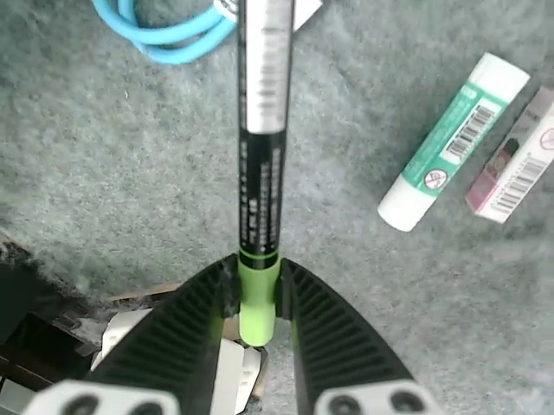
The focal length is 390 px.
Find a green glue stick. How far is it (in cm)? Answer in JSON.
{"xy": [450, 138], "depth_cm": 16.3}
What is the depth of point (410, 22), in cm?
15.7
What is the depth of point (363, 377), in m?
0.08
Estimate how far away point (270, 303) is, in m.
0.13
